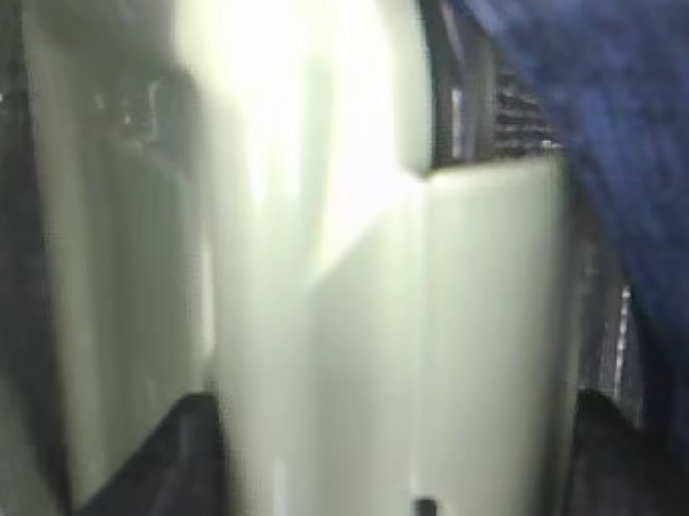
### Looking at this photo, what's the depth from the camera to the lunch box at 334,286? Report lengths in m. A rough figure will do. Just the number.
0.09

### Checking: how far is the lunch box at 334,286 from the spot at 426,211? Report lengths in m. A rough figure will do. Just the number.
0.01

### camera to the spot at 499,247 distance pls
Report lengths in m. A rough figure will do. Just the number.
0.09

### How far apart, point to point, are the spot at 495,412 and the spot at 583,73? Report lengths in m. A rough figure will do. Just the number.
0.03

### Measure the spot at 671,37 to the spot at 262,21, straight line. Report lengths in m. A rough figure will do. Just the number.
0.03

